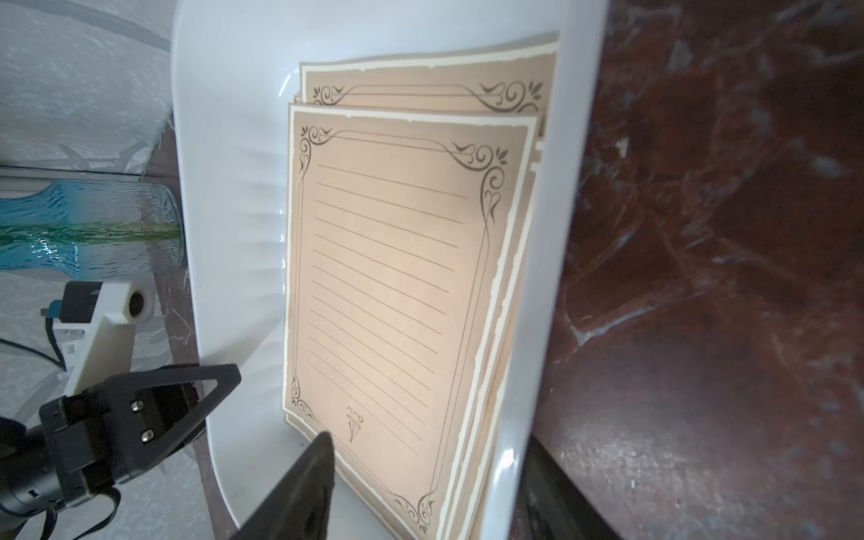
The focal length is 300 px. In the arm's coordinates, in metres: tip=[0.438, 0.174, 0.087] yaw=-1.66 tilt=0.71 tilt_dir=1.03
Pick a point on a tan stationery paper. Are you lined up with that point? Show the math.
Tan stationery paper: pixel (409, 203)
Going straight down, the gripper lands at: (506, 366)
Gap right in the image ≈ -0.057 m
Gap up in the image ≈ 0.072 m
Image right, in the arm's axes = (cos(yaw), sin(yaw)) = (cos(-1.66), sin(-1.66)) = (-0.089, -0.996)
Image up, in the arm's axes = (-sin(yaw), cos(yaw)) = (0.996, -0.089)
Move = gap right · image right + gap up · image up = -0.057 · (-0.089, -0.996) + 0.072 · (0.996, -0.089) = (0.077, 0.050) m
Target = tip + move = (0.438, 0.174) + (0.077, 0.050) = (0.515, 0.224) m
Length of the move = √(0.077² + 0.050²) = 0.092 m
Lined up (within 0.02 m)? 0.092 ≥ 0.02, so no
